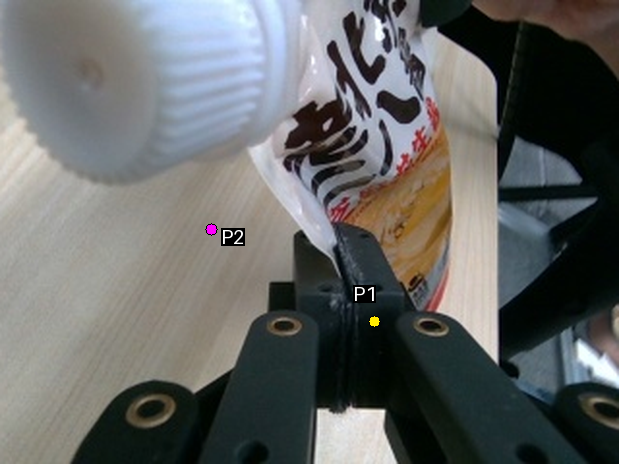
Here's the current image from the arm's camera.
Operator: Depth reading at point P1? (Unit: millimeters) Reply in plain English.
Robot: Looks like 82 millimeters.
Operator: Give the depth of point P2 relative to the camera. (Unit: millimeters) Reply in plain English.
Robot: Its depth is about 170 millimeters.
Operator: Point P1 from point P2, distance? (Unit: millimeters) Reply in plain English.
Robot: Approximately 104 millimeters.
